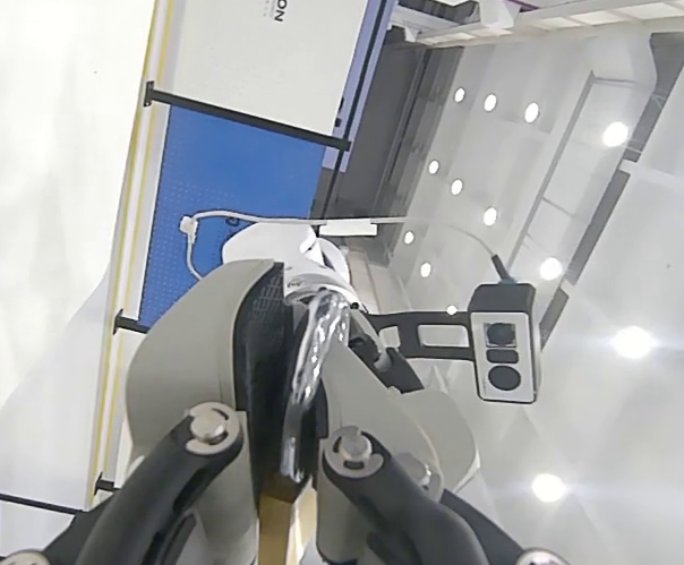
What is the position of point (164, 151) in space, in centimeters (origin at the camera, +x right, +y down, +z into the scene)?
(-107.3, -79.8, 324.9)

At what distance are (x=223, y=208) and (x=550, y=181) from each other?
7.691 meters

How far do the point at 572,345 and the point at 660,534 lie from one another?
2865 millimetres

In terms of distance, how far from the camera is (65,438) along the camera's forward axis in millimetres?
3229

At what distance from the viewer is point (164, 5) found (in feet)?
9.571

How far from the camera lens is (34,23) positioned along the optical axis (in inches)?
12.93

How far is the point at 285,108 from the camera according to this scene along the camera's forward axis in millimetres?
3125

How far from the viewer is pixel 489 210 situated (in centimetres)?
1087.5

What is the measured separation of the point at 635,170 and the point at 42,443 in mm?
8029

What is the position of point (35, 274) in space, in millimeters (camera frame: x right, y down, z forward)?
(-265, -8, 446)

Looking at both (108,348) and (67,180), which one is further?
(108,348)

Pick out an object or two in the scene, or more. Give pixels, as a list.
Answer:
- key (302, 378)

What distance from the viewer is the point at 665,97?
7.781 m

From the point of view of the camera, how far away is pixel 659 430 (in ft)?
22.388

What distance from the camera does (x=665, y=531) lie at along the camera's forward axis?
6447 millimetres

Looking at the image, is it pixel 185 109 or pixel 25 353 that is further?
pixel 185 109

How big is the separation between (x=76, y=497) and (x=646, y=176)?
25.809 ft

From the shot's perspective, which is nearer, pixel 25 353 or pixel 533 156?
pixel 25 353
